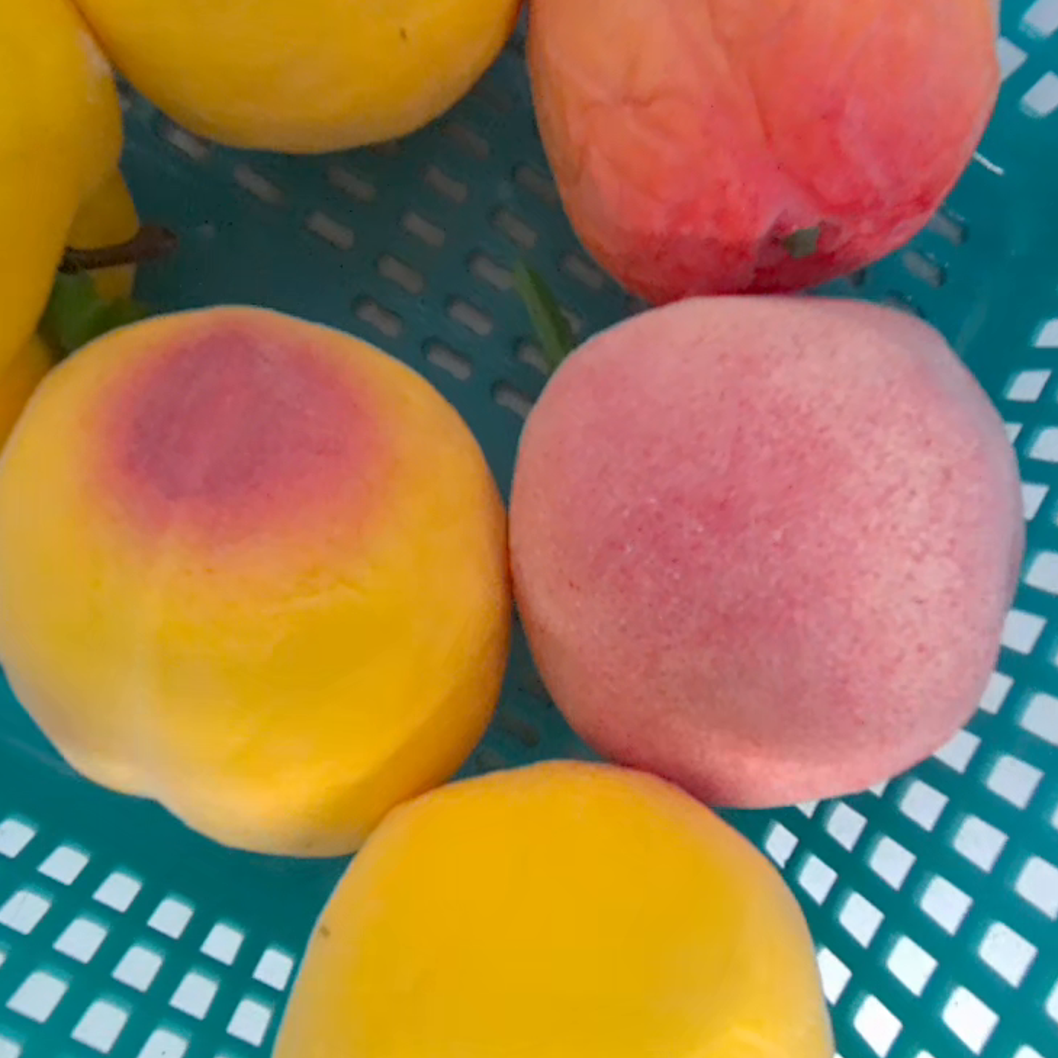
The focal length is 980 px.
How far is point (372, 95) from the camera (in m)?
0.143
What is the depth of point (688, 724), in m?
0.131
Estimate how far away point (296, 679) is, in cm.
12.5
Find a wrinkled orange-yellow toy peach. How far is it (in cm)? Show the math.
Location: (248, 613)
Edges: (3, 452), (498, 692)
Apparent span = sqrt((498 - 3)^2 + (692 - 452)^2) = 550 px
Real span ≈ 7.3 cm
Distance = focal length * real span / apparent span = 980 * 7.3 / 550 = 13.0 cm
